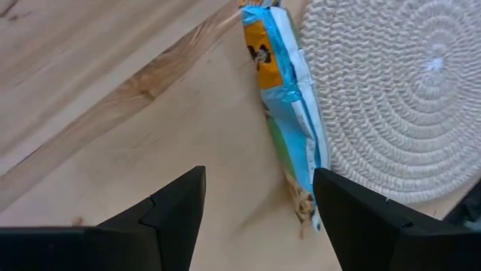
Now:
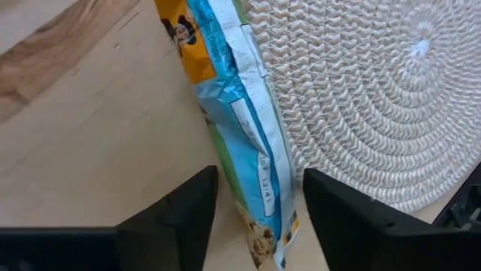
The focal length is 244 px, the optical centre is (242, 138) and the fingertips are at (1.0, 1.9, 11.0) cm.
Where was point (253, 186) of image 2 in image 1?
[302, 161]
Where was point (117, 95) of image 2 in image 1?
[207, 95]
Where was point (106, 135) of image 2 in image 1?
[197, 123]
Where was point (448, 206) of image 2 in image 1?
[462, 200]
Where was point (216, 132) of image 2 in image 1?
[273, 124]
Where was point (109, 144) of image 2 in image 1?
[199, 130]
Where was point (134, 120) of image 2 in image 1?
[216, 114]
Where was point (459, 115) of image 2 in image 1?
[471, 121]
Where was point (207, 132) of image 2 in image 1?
[265, 124]
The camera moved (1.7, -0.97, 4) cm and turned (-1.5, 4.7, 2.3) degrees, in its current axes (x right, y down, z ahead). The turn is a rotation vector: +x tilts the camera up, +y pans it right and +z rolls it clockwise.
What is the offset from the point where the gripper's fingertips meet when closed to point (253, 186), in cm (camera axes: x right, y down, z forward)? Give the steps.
Same point in image 1: (302, 161)
Lens distortion: small
Corrected for the turn = (302, 161) rotated by (1.5, -4.7, -2.3) degrees = (282, 152)
Disparity in y = 152 − 186 = -34 px
Pixels from centre = 152 − 138 = 14 px
Depth = (focal length × move down − pixels from centre × move ahead) / disparity = (244 × (-0.97) − 14 × 4) / (-34) = (-236.68 − 56) / (-34) = -292.68 / (-34) = 8.6 cm
Right of the camera = (x − centre x) × depth / focal length = (253 − 242) × 8.6 / 244 = 0.4 cm
Down from the camera = (y − centre y) × depth / focal length = (186 − 138) × 8.6 / 244 = 1.7 cm
Offset = (right, down, depth) − fingertips = (0.4, 1.7, 8.6) − (1.0, 1.9, 11.0) = (-0.6, -0.2, -2.4) cm
Between the fingers? maybe
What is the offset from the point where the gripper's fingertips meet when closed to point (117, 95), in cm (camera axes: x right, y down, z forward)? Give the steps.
Same point in image 1: (207, 95)
Lens distortion: small
Corrected for the turn = (207, 95) rotated by (1.5, -4.7, -2.3) degrees = (184, 90)
Disparity in x = 184 − 117 = 67 px
Pixels from centre = 184 − 242 = -58 px
Depth = (focal length × move right − pixels from centre × move ahead) / disparity = (244 × 1.7 − (-58) × 4) / 67 = (414.8 − (-232)) / 67 = 646.8 / 67 = 9.7 cm
Right of the camera = (x − centre x) × depth / focal length = (117 − 242) × 9.7 / 244 = -5.0 cm
Down from the camera = (y − centre y) × depth / focal length = (95 − 138) × 9.7 / 244 = -1.7 cm
Offset = (right, down, depth) − fingertips = (-5.0, -1.7, 9.7) − (1.0, 1.9, 11.0) = (-6.0, -3.6, -1.3) cm
Between the fingers? no
